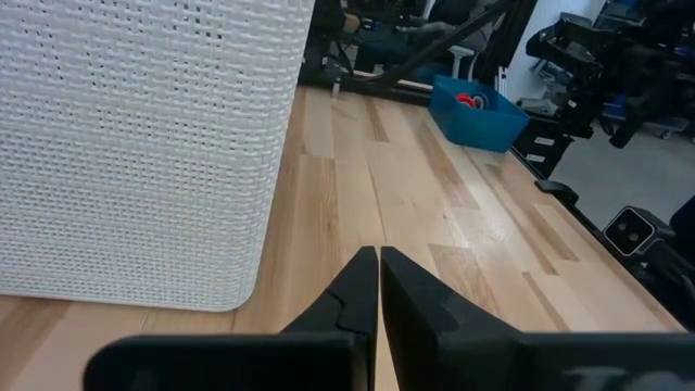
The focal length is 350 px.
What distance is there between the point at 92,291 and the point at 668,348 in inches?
10.70

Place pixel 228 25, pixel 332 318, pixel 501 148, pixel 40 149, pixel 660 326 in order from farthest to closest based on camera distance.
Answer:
pixel 501 148, pixel 660 326, pixel 40 149, pixel 228 25, pixel 332 318

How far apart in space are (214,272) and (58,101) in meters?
0.12

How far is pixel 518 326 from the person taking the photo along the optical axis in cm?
29.0

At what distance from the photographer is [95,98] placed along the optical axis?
0.488 feet

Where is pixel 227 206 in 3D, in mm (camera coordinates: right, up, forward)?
(-65, -4, 187)

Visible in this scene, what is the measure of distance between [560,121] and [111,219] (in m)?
0.87

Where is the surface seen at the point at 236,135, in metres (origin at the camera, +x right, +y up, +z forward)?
(-0.053, 0.029, 0.163)

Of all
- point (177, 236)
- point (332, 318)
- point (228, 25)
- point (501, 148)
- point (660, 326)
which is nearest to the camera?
point (332, 318)

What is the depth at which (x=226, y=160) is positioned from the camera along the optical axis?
171 mm

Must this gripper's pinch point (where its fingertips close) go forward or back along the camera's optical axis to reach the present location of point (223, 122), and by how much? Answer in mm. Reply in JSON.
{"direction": "forward", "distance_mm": 49}

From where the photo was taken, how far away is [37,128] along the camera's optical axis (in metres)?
0.15

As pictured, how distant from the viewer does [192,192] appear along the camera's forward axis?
0.18m

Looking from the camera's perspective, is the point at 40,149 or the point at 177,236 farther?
the point at 177,236

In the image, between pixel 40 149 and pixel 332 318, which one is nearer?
pixel 332 318

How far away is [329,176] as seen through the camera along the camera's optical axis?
0.42 meters

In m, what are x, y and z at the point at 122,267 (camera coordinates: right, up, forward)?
(-0.137, -0.042, 0.209)

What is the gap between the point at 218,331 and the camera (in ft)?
0.76

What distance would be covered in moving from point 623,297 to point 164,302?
42.1cm

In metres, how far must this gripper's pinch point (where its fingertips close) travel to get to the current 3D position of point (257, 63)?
0.10

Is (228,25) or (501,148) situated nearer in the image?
(228,25)

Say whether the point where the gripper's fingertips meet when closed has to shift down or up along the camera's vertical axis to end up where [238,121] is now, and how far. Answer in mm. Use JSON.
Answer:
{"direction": "up", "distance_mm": 54}

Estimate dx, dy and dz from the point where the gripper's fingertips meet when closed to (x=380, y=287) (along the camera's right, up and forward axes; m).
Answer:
(-0.002, -0.005, -0.016)

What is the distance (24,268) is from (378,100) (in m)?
0.61

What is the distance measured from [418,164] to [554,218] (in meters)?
0.19

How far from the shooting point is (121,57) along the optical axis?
14.0 centimetres

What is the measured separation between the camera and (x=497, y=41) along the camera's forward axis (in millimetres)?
690
